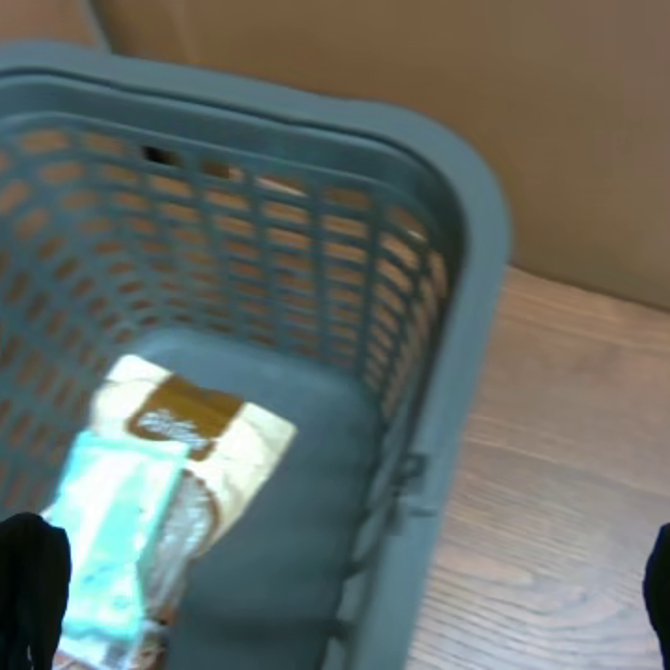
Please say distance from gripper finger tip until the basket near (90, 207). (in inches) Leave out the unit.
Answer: 13.5
